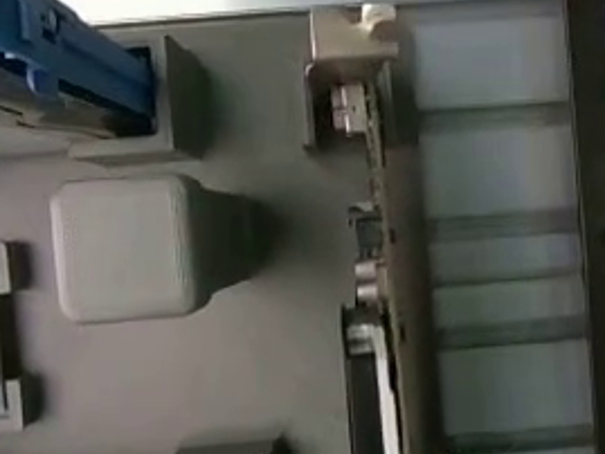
Comparing how far pixel [320, 374] and pixel [109, 43] are from the camera, the nearer is pixel [109, 43].
The distance from the camera to pixel [169, 264] is 0.181 meters.
When pixel [28, 347] and pixel [111, 248] are compared by camera distance, the farther is pixel [28, 347].
Between pixel [367, 52] and pixel [430, 374], the one closer to the camera is pixel [367, 52].
Pixel [430, 374] and pixel [169, 264] are 0.165 meters apart.
